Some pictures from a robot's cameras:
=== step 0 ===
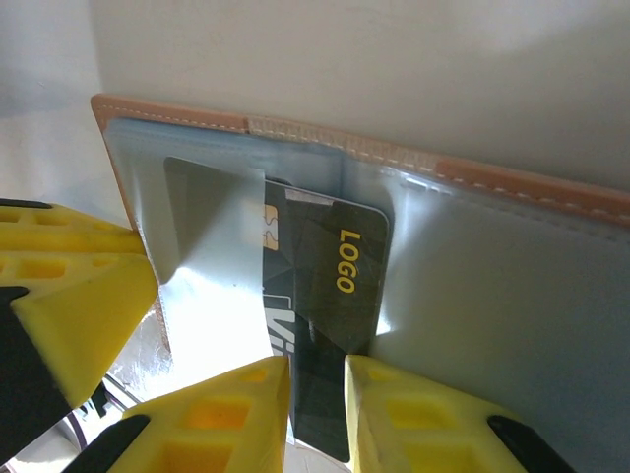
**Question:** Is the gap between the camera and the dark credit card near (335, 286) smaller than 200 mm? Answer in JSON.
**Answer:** {"answer": true}

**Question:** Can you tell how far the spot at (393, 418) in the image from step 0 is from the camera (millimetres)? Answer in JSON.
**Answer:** {"answer_mm": 71}

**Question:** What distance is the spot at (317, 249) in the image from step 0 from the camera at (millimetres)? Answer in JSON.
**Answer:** {"answer_mm": 82}

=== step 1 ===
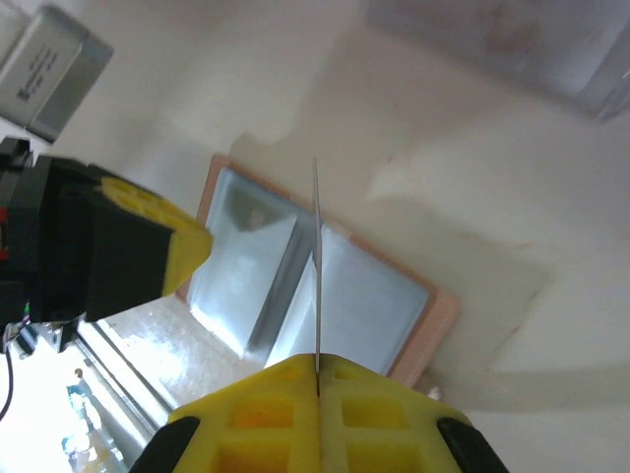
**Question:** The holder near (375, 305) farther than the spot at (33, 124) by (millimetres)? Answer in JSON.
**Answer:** {"answer_mm": 38}

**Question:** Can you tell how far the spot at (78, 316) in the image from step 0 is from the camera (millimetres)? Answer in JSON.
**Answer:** {"answer_mm": 94}

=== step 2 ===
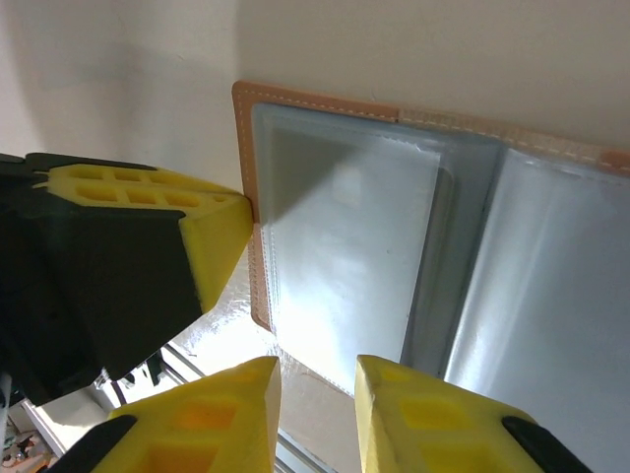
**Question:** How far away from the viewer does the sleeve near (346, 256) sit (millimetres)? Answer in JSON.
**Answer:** {"answer_mm": 115}

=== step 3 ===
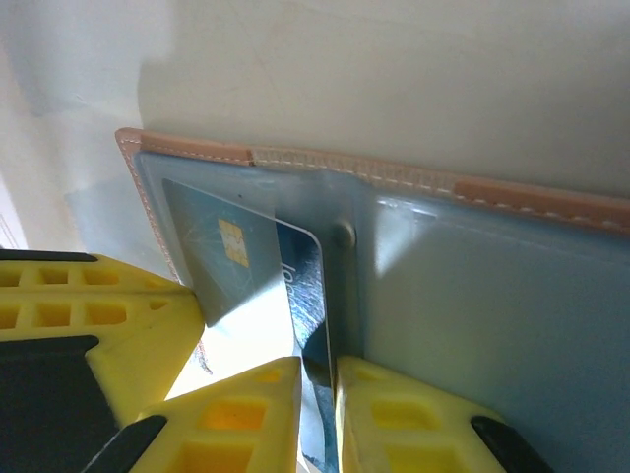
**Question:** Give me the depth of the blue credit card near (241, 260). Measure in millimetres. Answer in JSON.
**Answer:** {"answer_mm": 95}

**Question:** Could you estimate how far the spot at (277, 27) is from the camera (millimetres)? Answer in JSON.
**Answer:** {"answer_mm": 66}

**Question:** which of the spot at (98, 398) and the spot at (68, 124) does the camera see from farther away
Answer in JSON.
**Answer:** {"answer": "spot at (68, 124)"}

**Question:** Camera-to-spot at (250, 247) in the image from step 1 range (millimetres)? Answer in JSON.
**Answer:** {"answer_mm": 215}

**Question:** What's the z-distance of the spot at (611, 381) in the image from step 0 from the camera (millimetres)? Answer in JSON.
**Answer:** {"answer_mm": 61}

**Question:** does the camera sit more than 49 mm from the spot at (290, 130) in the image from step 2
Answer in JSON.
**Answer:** {"answer": true}

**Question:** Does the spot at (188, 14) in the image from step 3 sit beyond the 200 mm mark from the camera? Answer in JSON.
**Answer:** {"answer": false}

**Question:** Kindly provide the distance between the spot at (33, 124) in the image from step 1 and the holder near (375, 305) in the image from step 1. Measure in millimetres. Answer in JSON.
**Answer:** {"answer_mm": 155}

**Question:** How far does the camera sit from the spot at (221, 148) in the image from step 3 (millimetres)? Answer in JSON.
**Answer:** {"answer_mm": 88}

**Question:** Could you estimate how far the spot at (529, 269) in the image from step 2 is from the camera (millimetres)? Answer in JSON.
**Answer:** {"answer_mm": 82}

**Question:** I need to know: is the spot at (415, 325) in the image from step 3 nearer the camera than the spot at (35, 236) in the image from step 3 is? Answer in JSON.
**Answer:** {"answer": true}

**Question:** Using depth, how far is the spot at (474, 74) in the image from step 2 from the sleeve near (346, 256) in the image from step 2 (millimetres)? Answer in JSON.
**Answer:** {"answer_mm": 58}

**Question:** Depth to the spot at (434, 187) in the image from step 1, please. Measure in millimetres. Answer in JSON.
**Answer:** {"answer_mm": 166}

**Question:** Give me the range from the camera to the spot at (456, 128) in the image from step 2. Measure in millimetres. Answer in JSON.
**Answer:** {"answer_mm": 89}

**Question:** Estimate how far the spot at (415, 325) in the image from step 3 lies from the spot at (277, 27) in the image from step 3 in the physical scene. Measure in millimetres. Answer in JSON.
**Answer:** {"answer_mm": 59}

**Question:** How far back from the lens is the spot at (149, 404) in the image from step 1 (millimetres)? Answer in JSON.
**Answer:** {"answer_mm": 307}

